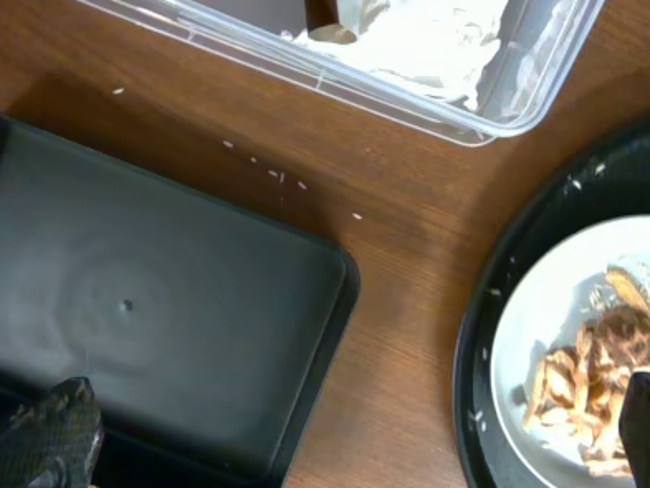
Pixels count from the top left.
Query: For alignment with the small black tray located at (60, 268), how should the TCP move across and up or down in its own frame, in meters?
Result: Left by 0.198 meters and down by 0.112 meters
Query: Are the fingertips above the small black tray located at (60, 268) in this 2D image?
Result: No
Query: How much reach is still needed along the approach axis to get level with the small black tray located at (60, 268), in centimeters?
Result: Roughly 22.5 centimeters
